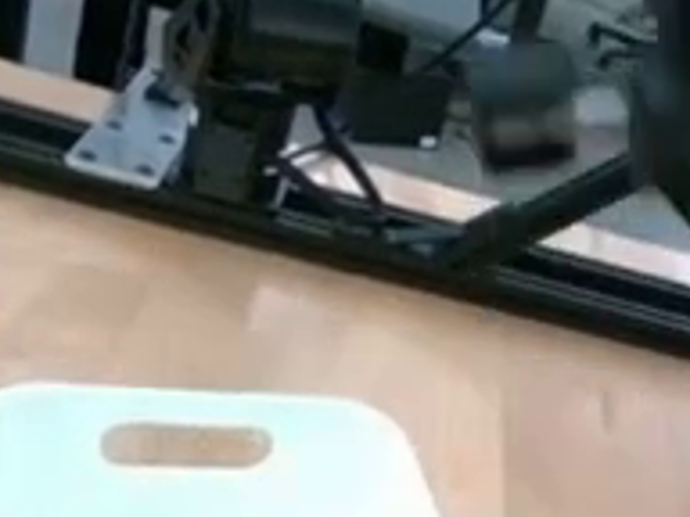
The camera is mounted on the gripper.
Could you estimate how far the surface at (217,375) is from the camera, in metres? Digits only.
0.595
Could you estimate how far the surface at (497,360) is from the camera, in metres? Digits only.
0.666
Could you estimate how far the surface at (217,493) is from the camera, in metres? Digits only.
0.453
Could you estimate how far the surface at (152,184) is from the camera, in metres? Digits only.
0.724
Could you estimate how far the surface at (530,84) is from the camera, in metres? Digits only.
0.357
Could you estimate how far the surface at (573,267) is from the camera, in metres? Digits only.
0.762
